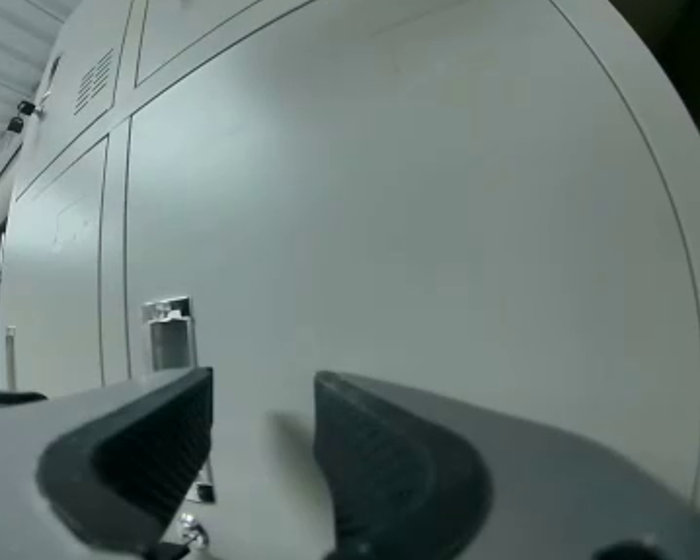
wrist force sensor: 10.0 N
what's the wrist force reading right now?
10.0 N
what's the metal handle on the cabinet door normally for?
It's used to pull the door open or shut it.
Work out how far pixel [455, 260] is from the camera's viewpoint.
around 4.0 in
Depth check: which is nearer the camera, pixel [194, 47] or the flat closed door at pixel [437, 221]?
the flat closed door at pixel [437, 221]
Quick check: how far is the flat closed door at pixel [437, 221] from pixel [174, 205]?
around 5.1 in
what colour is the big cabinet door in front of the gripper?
pale grey
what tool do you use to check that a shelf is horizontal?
a spirit level
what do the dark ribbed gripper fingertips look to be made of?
rubber or soft plastic
